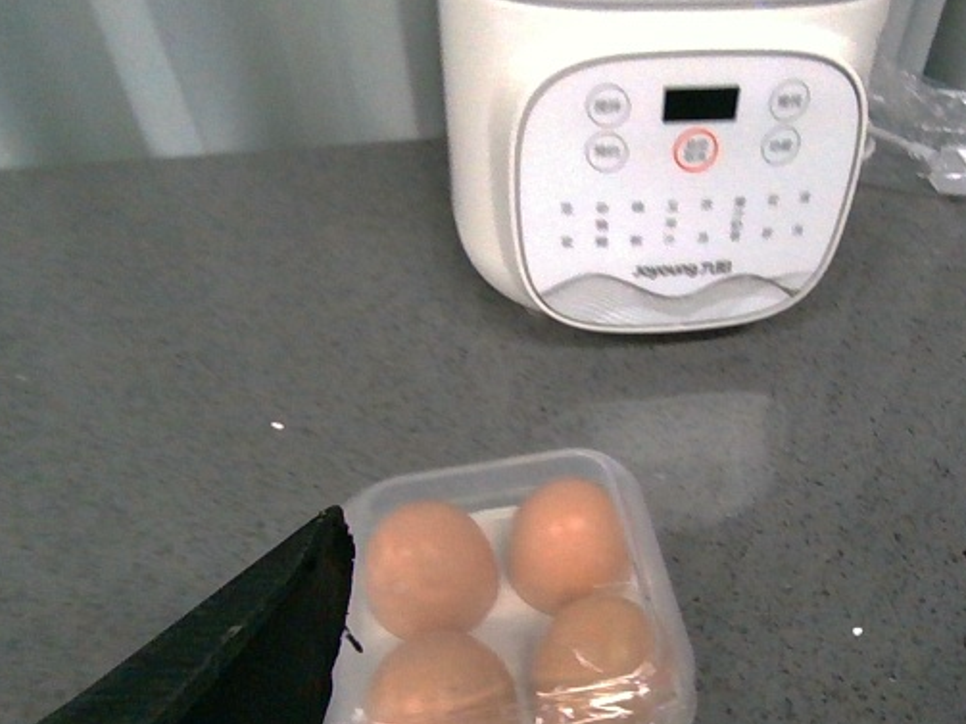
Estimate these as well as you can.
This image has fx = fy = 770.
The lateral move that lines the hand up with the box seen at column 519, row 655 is 1 inch to the left.
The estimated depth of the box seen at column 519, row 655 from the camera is 9 inches.
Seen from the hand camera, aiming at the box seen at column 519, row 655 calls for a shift down.
